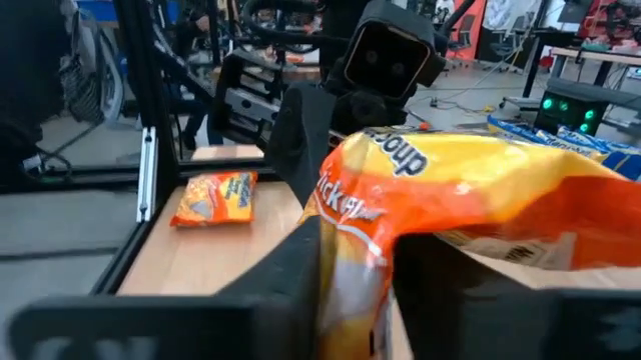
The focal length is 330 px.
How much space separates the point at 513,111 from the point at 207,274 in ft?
13.093

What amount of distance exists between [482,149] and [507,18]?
4955mm

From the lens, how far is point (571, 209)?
78 mm

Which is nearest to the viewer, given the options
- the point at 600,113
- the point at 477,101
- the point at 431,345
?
the point at 431,345

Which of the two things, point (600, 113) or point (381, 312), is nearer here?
point (381, 312)

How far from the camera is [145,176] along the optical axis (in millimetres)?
493

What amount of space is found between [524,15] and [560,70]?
105.5 cm

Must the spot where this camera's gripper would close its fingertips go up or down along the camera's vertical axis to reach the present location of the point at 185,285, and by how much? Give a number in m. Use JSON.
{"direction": "down", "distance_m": 0.099}

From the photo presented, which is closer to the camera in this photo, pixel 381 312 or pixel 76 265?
pixel 381 312

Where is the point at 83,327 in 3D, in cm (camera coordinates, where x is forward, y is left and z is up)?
(3.5, 2.5, -1.6)

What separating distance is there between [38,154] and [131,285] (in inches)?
13.86

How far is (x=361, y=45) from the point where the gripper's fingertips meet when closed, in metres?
0.135

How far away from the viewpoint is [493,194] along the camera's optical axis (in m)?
0.073

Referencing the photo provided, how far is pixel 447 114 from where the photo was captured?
3.553m

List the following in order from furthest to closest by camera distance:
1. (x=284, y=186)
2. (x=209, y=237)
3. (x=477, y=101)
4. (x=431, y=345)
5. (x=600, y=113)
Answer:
(x=477, y=101), (x=600, y=113), (x=284, y=186), (x=209, y=237), (x=431, y=345)

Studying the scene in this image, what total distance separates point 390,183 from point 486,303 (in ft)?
0.128

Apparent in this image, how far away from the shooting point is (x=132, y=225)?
0.459 metres

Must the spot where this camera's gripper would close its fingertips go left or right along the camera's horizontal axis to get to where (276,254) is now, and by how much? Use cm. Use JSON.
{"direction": "left", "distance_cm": 2.1}

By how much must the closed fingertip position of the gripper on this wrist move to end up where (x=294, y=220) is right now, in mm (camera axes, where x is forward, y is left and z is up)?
(371, 49, -41)

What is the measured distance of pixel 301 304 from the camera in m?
0.065

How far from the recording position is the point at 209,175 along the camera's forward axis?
0.543m

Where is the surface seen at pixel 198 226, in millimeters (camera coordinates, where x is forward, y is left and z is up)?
(461, 173, -66)

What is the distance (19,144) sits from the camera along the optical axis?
0.505m

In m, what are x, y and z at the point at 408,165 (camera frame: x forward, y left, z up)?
(0.089, -0.024, 0.004)

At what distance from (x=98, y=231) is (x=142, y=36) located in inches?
11.06

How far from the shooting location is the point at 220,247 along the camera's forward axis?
42.2cm

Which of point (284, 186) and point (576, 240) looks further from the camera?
point (284, 186)
